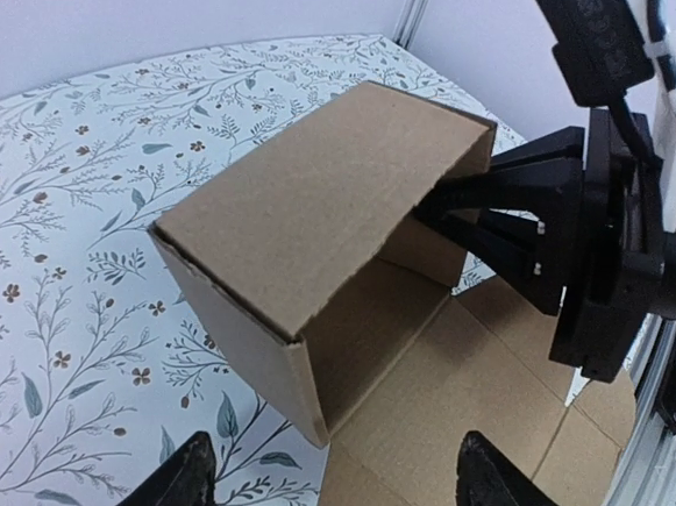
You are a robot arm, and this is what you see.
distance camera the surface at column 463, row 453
3.6 in
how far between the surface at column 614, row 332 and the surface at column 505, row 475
2.7 in
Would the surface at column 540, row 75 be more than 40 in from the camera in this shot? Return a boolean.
false
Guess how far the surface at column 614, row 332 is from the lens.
4.1 in
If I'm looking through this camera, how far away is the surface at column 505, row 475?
2.7 in
